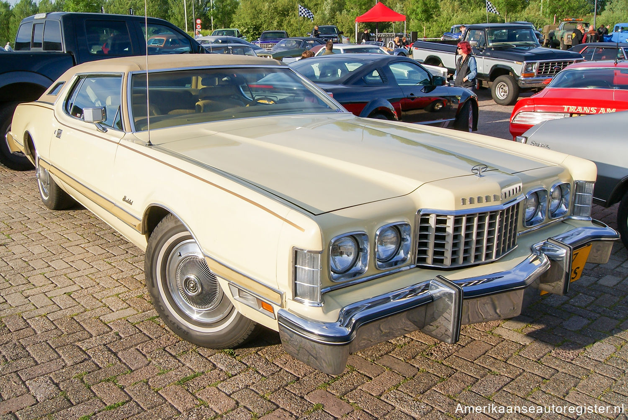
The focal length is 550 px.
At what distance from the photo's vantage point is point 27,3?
66375 mm

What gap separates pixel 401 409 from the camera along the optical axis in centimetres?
254

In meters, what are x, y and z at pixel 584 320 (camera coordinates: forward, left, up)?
(3.39, -1.67, -0.68)

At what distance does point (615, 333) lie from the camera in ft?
10.5

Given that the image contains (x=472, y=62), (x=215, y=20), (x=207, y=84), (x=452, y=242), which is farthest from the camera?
(x=215, y=20)

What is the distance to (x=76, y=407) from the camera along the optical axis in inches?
99.6

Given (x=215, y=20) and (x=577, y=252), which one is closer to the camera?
(x=577, y=252)

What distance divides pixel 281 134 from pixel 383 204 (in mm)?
1284

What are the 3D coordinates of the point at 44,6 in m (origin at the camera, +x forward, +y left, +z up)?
(61.16, 30.07, 22.69)

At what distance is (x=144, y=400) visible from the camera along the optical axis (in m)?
2.58

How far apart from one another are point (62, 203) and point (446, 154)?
153 inches

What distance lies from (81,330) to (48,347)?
0.22 meters

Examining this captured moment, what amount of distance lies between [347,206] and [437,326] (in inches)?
26.7

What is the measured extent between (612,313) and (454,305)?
169 centimetres

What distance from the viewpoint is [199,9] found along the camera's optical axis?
50.1 metres

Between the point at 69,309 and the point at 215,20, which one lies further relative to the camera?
the point at 215,20

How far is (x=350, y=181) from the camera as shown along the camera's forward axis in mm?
2730

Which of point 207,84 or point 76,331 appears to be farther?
point 207,84

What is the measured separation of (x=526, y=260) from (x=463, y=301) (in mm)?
541

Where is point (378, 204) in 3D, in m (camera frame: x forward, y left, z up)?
(2.47, -0.29, 0.02)

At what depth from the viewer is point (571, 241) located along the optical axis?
119 inches

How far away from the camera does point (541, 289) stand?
2.87 metres

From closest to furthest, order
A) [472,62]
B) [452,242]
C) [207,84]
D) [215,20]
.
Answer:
1. [452,242]
2. [207,84]
3. [472,62]
4. [215,20]
